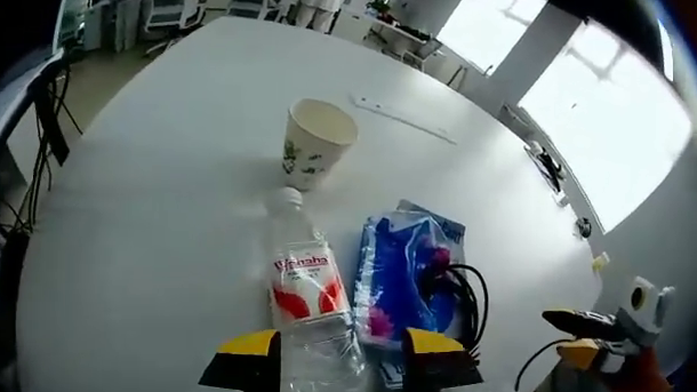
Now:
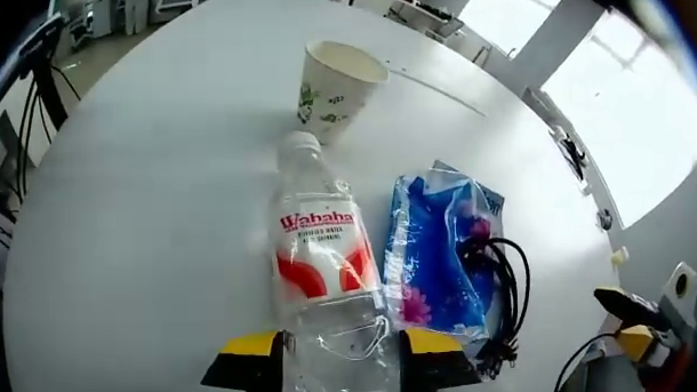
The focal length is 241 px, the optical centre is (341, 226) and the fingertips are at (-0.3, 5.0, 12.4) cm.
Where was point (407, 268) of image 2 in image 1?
[373, 293]
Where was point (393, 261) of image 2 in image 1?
[362, 288]
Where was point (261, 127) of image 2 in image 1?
[249, 172]
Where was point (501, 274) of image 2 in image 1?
[461, 294]
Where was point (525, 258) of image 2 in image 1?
[482, 280]
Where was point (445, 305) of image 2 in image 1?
[405, 322]
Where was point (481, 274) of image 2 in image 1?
[441, 295]
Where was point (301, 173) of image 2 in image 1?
[287, 224]
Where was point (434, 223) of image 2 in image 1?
[397, 255]
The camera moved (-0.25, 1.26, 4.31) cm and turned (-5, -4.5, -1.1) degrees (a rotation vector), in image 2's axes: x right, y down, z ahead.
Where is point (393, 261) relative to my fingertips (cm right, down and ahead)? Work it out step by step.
Same point in image 1: (362, 288)
Lens distortion: too large to triangulate
Depth by eye ≈ 15.8 cm
Right of the camera = (x - centre x) · depth / focal length = (393 - 341) · 15.8 / 241 = 3.4 cm
Down from the camera = (y - centre y) · depth / focal length = (261 - 226) · 15.8 / 241 = 2.3 cm
Offset = (right, down, depth) - fingertips = (3.4, 2.3, 15.8) - (-0.3, 5.0, 12.4) = (3.7, -2.7, 3.4) cm
If I closed now, would that point be between the fingertips? no
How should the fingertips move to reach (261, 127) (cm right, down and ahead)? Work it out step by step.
Same point in image 1: (249, 172)
Lens distortion: too large to triangulate
Depth by eye ≈ 20.1 cm
Right of the camera ≈ -7.5 cm
Down from the camera ≈ -9.2 cm
Offset = (right, down, depth) - fingertips = (-7.5, -9.2, 20.1) - (-0.3, 5.0, 12.4) = (-7.2, -14.2, 7.7) cm
If I closed now, would that point be between the fingertips? no
